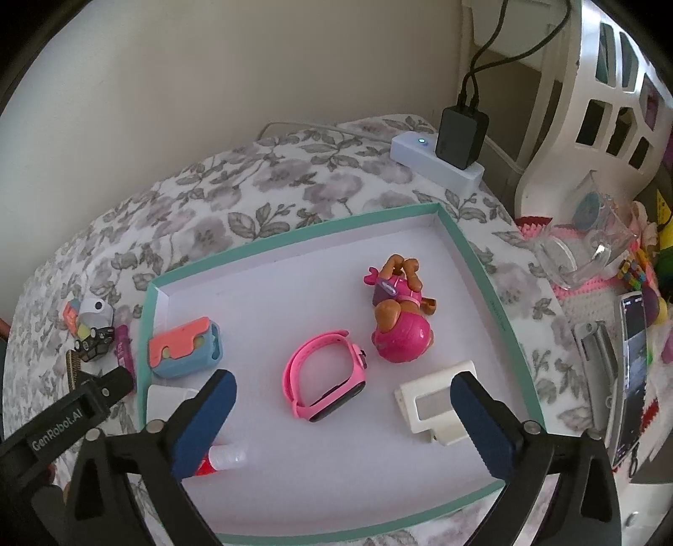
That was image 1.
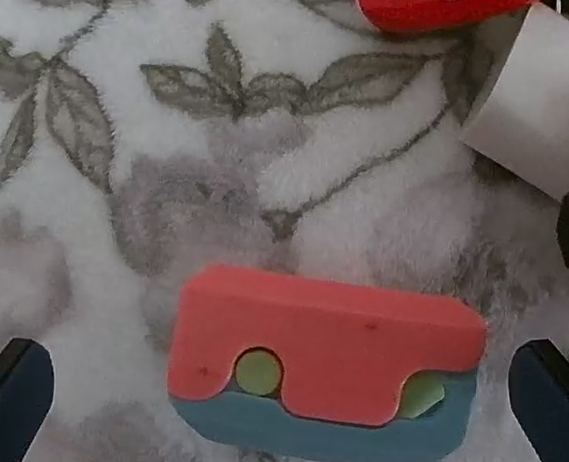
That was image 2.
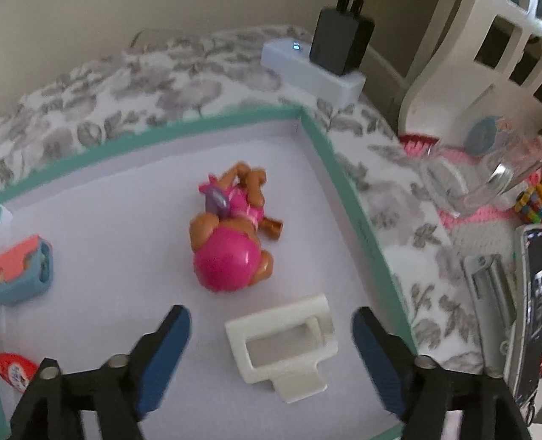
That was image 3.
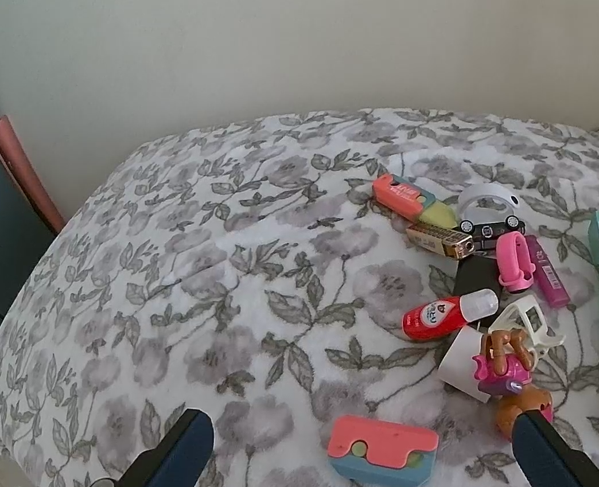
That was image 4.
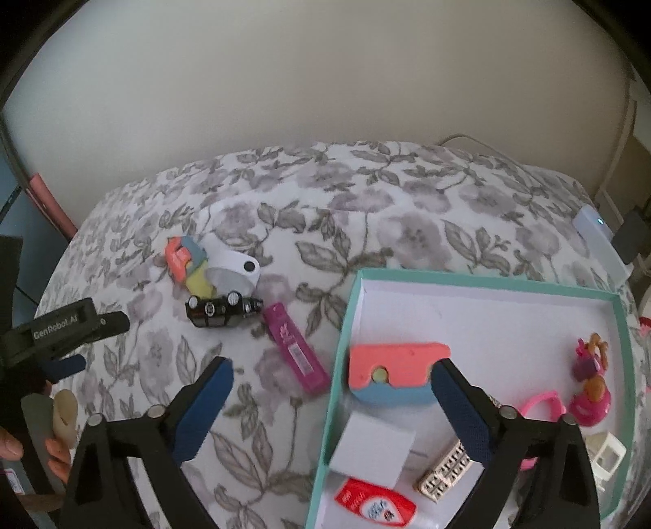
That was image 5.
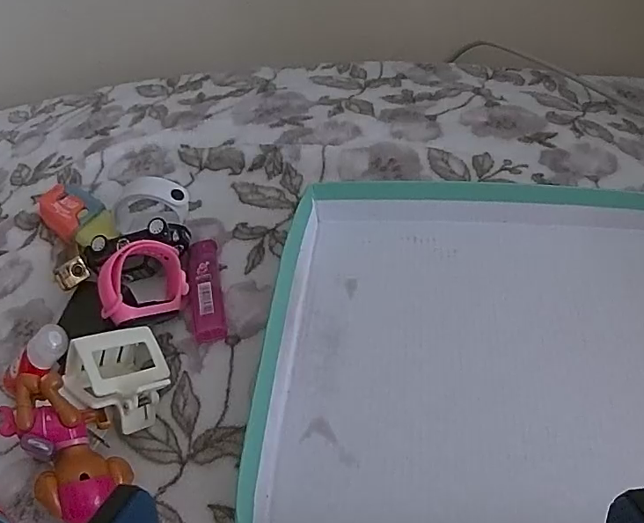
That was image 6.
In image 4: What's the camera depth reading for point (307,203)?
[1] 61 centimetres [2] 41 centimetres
[2]
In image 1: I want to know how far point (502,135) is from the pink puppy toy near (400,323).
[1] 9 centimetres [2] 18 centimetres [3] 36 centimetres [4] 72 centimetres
[3]
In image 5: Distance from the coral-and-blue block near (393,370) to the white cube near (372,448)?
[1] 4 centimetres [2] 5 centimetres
[2]
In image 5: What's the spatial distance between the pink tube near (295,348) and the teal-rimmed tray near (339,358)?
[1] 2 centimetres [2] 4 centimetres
[2]
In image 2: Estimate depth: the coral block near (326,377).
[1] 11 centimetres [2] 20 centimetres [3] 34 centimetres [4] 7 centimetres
[1]
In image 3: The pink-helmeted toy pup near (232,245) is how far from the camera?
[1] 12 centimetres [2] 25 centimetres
[1]
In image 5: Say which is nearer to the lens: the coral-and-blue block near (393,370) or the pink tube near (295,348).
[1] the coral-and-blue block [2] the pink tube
[1]
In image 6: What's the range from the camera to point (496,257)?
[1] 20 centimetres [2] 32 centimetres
[2]
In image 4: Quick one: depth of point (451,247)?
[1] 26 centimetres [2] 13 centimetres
[1]
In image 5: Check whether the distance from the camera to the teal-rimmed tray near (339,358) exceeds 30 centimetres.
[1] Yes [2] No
[2]
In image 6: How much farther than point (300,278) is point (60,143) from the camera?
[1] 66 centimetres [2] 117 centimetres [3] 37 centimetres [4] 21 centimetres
[4]
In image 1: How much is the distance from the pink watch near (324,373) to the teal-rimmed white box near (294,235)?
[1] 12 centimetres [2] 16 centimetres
[1]
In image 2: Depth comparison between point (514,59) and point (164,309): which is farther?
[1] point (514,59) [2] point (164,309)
[2]
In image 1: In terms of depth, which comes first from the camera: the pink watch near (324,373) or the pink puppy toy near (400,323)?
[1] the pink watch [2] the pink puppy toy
[2]
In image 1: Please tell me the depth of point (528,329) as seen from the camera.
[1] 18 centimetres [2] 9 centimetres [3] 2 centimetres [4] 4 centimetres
[1]
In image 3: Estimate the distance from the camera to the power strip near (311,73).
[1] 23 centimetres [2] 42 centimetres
[1]
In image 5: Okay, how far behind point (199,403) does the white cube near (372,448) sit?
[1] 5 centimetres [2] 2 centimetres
[1]
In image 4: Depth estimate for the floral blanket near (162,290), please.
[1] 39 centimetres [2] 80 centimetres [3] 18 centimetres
[1]
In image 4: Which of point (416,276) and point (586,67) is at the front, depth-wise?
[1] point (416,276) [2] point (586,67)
[1]
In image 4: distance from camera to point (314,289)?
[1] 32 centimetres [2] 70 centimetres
[1]
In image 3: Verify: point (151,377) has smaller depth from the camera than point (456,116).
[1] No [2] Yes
[2]
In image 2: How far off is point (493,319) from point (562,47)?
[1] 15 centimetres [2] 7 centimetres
[2]
